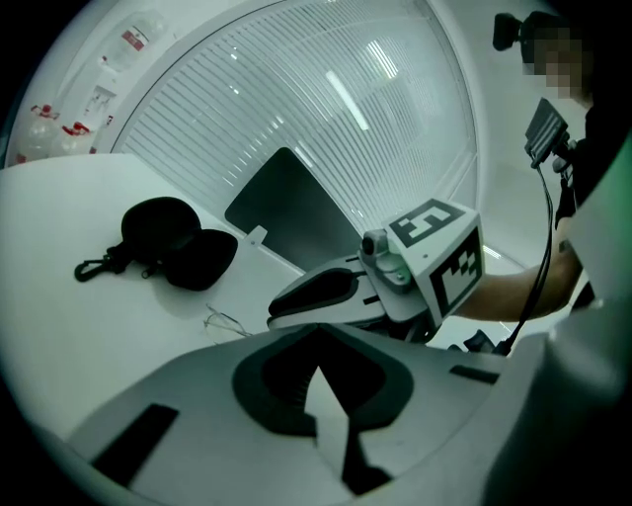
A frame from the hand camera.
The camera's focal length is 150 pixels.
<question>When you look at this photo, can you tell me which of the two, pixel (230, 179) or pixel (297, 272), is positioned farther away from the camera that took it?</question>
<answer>pixel (297, 272)</answer>
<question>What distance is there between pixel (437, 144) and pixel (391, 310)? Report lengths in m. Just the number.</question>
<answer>0.935</answer>
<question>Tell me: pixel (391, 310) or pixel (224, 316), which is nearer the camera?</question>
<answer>pixel (391, 310)</answer>
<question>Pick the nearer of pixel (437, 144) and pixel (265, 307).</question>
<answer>pixel (265, 307)</answer>
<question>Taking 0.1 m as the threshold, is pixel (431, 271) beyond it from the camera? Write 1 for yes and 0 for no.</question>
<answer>0</answer>
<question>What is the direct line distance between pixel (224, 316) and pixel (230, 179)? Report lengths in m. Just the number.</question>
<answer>0.320</answer>
